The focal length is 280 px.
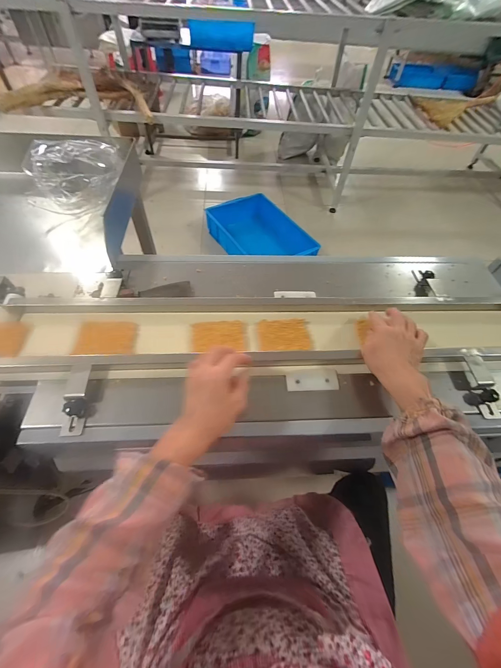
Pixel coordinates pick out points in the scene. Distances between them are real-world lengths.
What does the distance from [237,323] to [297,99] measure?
2593 mm

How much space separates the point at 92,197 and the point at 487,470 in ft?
3.087

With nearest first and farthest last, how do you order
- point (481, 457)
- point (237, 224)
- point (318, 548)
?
point (481, 457), point (318, 548), point (237, 224)

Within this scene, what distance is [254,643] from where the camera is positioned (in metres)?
0.333

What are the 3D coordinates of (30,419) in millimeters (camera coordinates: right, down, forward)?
(-323, 126, 411)

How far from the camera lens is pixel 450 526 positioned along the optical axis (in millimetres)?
319

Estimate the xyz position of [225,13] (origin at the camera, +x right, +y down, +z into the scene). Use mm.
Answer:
(-151, -1940, 1697)

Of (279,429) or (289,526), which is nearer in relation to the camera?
(279,429)

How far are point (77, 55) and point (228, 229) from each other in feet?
3.633

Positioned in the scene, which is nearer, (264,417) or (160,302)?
(264,417)

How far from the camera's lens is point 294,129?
2.387 meters

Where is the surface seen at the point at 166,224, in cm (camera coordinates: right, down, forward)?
(-60.2, -78.3, 201.3)

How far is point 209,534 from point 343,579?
12.68 inches

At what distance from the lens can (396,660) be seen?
0.416m

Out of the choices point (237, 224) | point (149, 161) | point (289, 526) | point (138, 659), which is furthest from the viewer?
point (149, 161)

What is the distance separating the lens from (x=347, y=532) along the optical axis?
56.9 cm

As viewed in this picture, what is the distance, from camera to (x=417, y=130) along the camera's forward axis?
2.078 metres

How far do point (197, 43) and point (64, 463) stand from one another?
275.7 centimetres

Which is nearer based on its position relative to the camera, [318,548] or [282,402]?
[282,402]

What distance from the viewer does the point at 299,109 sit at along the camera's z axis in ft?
7.525

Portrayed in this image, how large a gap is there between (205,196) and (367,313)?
2.107 m

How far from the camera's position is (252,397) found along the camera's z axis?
0.474 metres

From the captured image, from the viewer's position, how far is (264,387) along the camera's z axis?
47.6 cm
